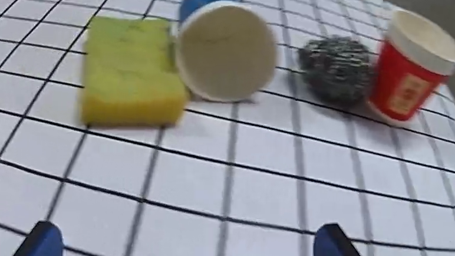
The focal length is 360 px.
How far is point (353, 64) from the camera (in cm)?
23.5
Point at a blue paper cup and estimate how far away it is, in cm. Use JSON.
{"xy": [224, 55], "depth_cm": 22.4}
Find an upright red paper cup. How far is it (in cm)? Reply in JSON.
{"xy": [413, 76], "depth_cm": 22.2}
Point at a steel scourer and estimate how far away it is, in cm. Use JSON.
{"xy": [336, 70], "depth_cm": 24.0}
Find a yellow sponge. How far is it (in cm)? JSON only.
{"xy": [133, 73], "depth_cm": 22.0}
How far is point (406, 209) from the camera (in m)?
0.201
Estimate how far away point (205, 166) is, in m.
0.205
